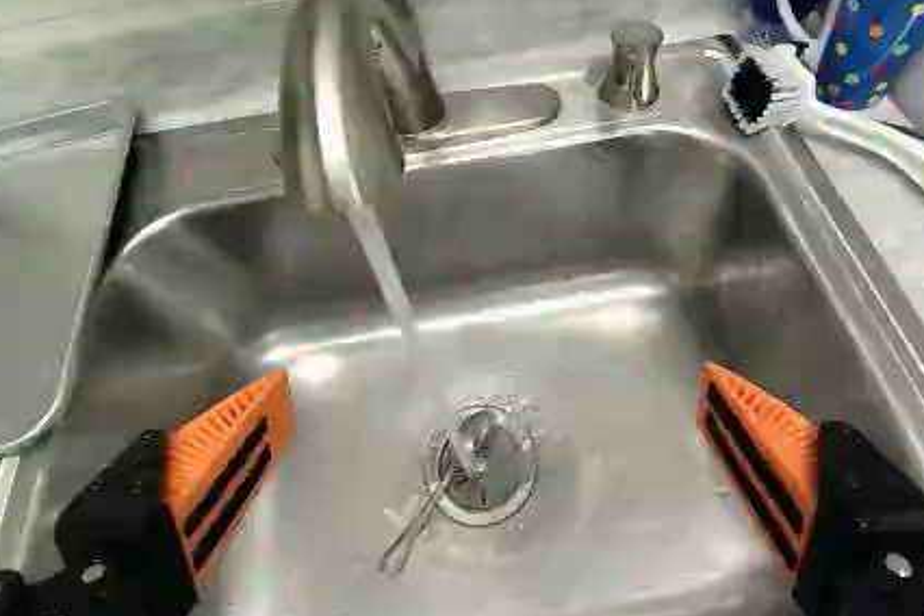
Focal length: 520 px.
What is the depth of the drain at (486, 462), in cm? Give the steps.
Real span: about 11.5 cm
Opposite edges: (440, 509), (524, 425)
Span in pixels = sqrt((524 - 440)^2 + (509 - 425)^2) = 119 px
Distance = focal length * real span / span in pixels = 520 * 11.5 / 119 = 50.3 cm
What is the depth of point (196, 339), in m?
0.493
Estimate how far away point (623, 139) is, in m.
0.448
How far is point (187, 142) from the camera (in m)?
0.488
